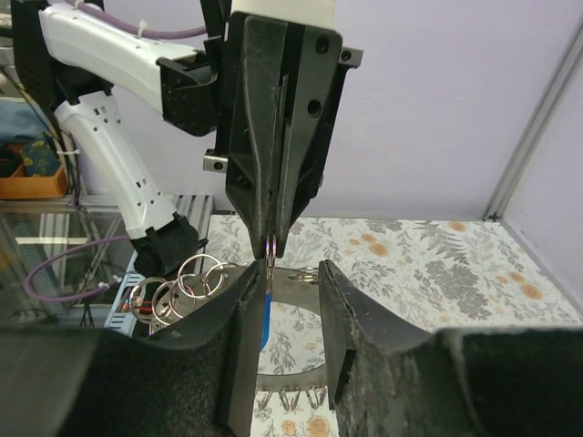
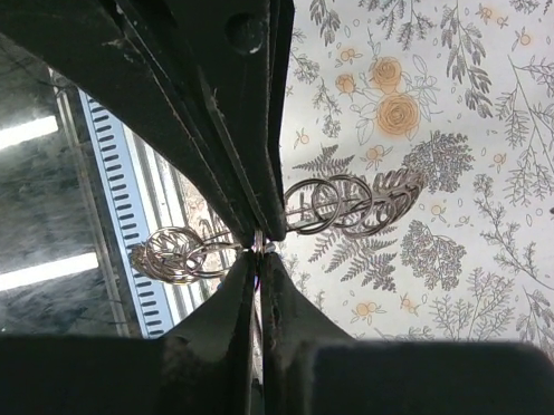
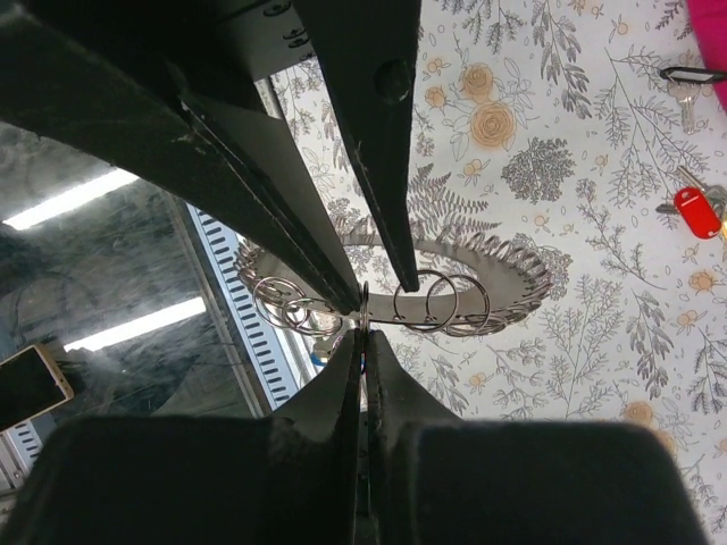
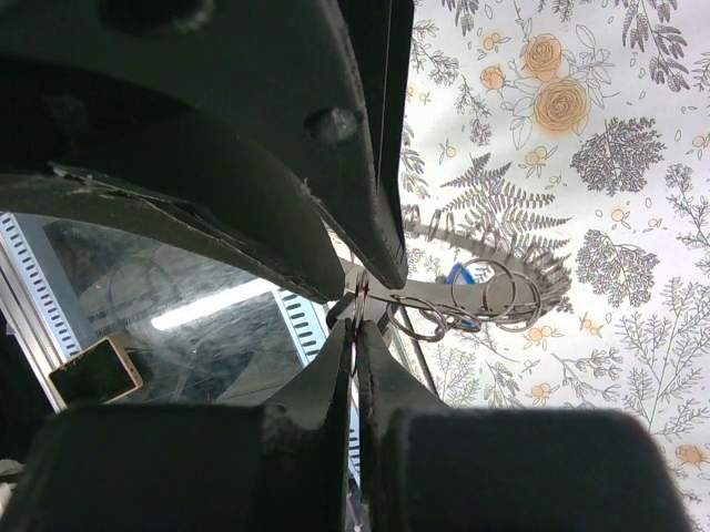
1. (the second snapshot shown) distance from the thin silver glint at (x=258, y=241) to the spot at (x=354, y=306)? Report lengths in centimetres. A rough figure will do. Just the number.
33
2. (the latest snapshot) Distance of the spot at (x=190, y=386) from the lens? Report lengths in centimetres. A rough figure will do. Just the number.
55
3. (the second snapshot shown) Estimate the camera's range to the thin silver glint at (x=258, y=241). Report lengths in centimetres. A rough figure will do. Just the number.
14
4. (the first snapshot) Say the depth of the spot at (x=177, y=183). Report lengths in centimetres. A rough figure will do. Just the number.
83
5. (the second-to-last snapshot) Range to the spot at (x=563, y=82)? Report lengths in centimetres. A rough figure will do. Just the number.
38
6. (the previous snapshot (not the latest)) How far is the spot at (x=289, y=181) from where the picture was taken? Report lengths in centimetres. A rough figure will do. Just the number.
12
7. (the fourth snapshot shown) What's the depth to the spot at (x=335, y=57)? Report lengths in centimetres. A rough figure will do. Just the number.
5
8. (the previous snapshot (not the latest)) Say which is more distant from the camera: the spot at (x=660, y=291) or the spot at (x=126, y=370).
spot at (x=126, y=370)
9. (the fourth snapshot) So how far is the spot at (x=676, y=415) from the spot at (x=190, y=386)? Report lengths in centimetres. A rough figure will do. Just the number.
52
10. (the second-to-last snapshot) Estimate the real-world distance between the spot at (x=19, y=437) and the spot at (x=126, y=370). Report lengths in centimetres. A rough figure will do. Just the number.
19
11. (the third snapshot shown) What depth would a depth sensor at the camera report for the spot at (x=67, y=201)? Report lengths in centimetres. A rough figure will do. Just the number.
49
